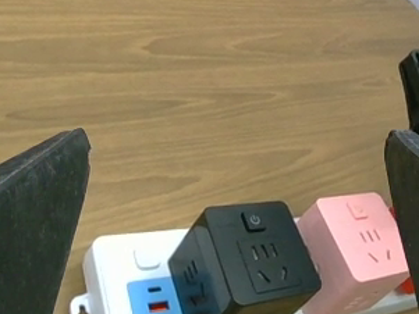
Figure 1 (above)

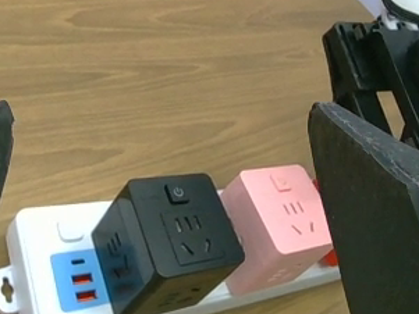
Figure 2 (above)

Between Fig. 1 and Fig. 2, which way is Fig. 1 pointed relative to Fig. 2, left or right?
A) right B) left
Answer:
B) left
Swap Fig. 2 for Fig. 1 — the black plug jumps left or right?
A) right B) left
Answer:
A) right
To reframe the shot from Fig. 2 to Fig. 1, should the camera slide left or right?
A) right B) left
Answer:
B) left
